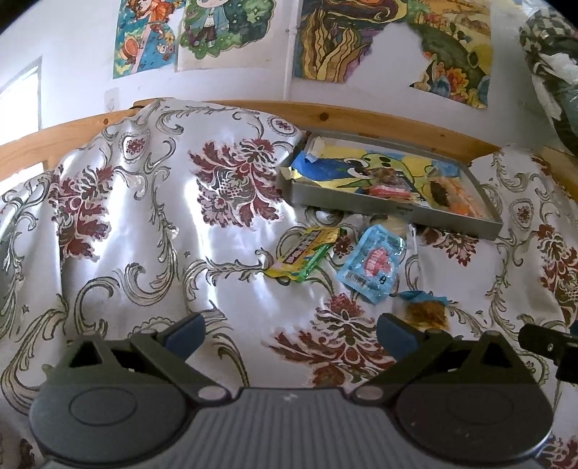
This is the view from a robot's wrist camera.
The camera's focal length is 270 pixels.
teleop here, will the light blue packet @ (368,271) fit between the pads at 1.6 inches open? no
Seen from the camera, which is farther off, the floral cloth @ (165,219) or the yellow-green packet @ (316,240)? the yellow-green packet
What depth would a depth sensor at the camera report for the light blue packet @ (368,271)? around 12.0 inches
